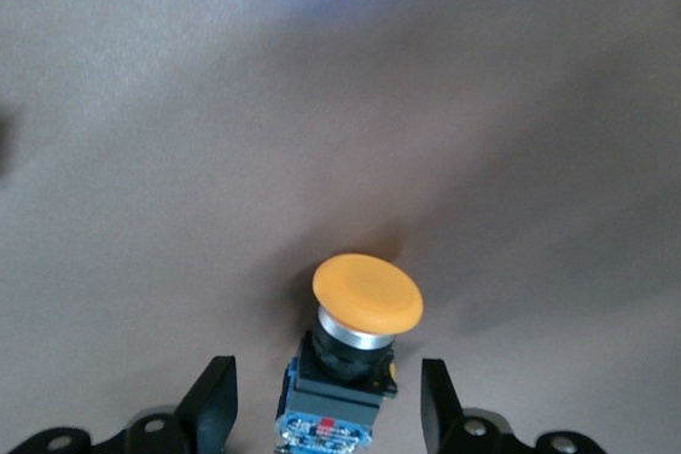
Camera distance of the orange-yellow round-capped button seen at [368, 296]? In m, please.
0.157 m
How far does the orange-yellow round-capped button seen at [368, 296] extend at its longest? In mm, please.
38 mm
